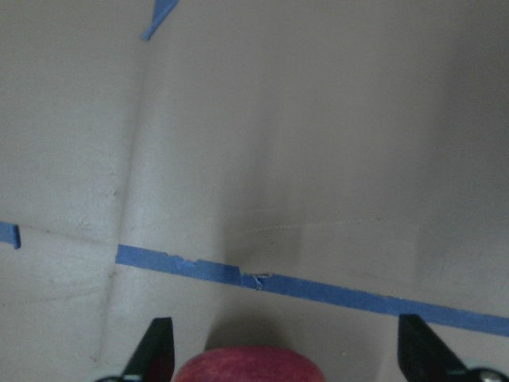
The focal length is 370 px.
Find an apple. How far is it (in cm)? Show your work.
Location: (239, 364)
Edges: (184, 364), (314, 364)
Size in pixels = 314 - 184 = 130 px
Real size ≈ 6.1 cm
Distance from the camera = focal length × real size / size in pixels = 370 × 6.1 / 130 = 17.4 cm
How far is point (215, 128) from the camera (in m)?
0.168
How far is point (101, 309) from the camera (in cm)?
18.5
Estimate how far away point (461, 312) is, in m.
0.184
